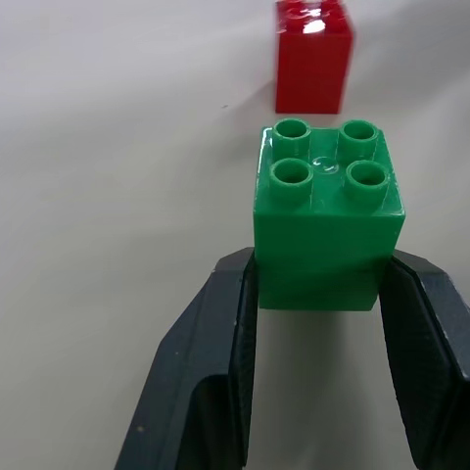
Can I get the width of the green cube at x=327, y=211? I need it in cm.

Approximately 3.2 centimetres.

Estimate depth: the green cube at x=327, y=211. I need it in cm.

Close to 8.3 centimetres.

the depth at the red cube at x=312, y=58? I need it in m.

About 0.161 metres from the camera.

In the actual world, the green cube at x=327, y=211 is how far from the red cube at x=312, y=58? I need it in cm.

roughly 10.4 centimetres

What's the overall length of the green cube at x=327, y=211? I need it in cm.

Roughly 4.9 centimetres.

